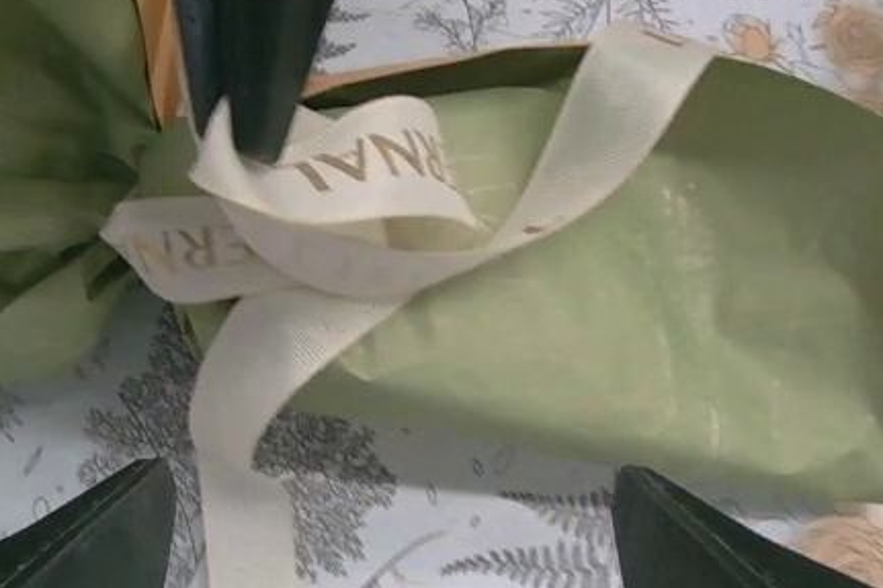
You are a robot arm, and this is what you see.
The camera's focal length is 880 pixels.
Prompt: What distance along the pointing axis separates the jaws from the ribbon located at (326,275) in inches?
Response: 1.8

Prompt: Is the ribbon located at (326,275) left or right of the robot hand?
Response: left

